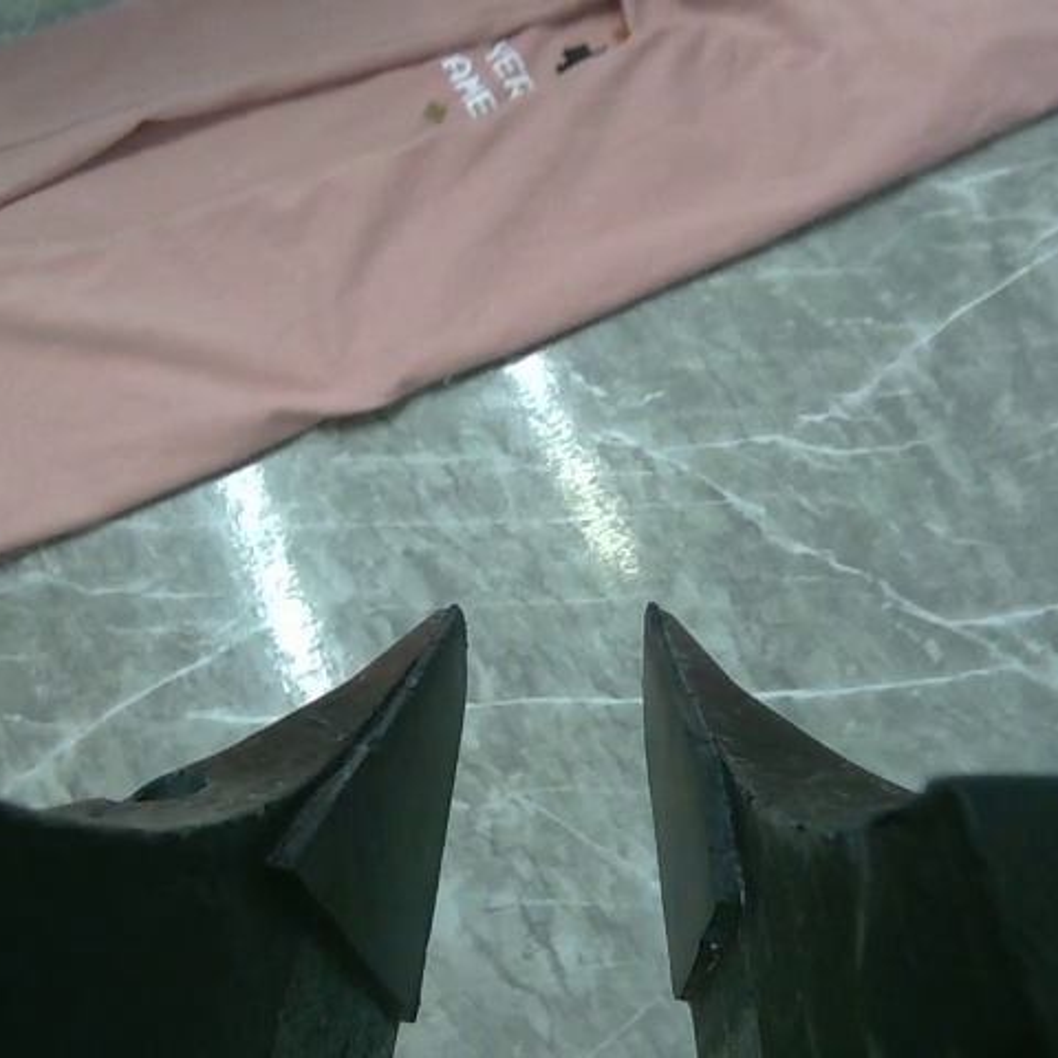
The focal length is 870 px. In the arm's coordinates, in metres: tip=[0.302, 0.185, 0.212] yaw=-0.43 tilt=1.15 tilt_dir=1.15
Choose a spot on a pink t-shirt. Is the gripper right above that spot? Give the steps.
Pink t-shirt: pixel (170, 232)
Where the gripper would land: (580, 709)
Gap right in the image: about -0.190 m
Gap up in the image: about 0.213 m
Image right, in the arm's axes = (cos(yaw), sin(yaw)) = (cos(-0.43), sin(-0.43)) = (0.909, -0.417)
Image up, in the arm's axes = (-sin(yaw), cos(yaw)) = (0.417, 0.909)
Move = gap right * image right + gap up * image up = -0.190 * (0.909, -0.417) + 0.213 * (0.417, 0.909) = (-0.084, 0.273) m
Goal = tip + move = (0.302, 0.185) + (-0.084, 0.273) = (0.218, 0.458) m
Distance to move = sqrt((-0.084)^2 + 0.273^2) = 0.286 m
Lined up (within 0.02 m)? 0.286 >= 0.02, so no
